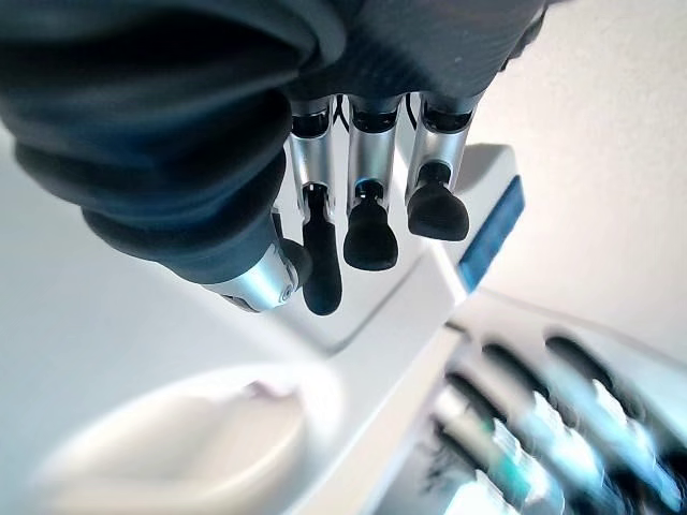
Distance from camera to the point at 265,150: does it exceed 8 cm?
A) No
B) Yes

A

Distance from camera to the point at 301,143: does it exceed 8 cm?
A) No
B) Yes

B

Distance from camera to the point at 415,151: does it exceed 20 cm?
A) No
B) Yes

A

Distance from camera to the point at 421,143: does it exceed 20 cm?
A) No
B) Yes

A

Distance from camera to the point at 430,155: does it exceed 30 cm?
A) Yes
B) No

B

Distance from camera to the point at 459,147: does it exceed 17 cm?
A) Yes
B) No

B

What's the length of the vector from the point at 430,155 to the point at 459,147? Answer in cm.

1.1 cm

